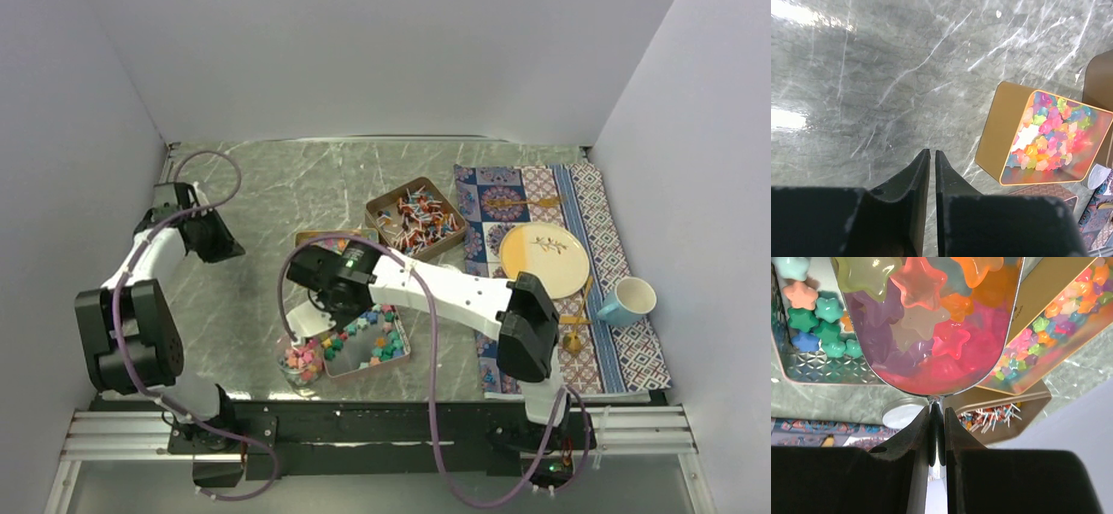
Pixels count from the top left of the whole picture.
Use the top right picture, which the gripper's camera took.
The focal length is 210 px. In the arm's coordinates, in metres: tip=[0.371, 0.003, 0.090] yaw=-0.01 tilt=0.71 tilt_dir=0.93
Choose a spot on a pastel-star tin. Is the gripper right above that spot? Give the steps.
Pastel-star tin: at (1006, 128)
Spot straight below the gripper: (901, 124)
Offset right in the picture ≈ 0.109 m
Offset up in the picture ≈ -0.008 m
Picture right, in the arm's axes = (cos(yaw), sin(yaw)) = (cos(-0.01), sin(-0.01)) = (1.000, -0.010)
Picture up, in the arm's axes = (-sin(yaw), cos(yaw)) = (0.010, 1.000)
Move = offset right × picture right + offset up × picture up = 0.109 × (1.000, -0.010) + (-0.008) × (0.010, 1.000) = (0.109, -0.009) m
Target = tip + move = (0.371, 0.003) + (0.109, -0.009) = (0.480, -0.006) m
Distance to move = √(0.109² + (-0.009)²) = 0.109 m
Lined up (within 0.02 m)? 0.109 ≥ 0.02, so no
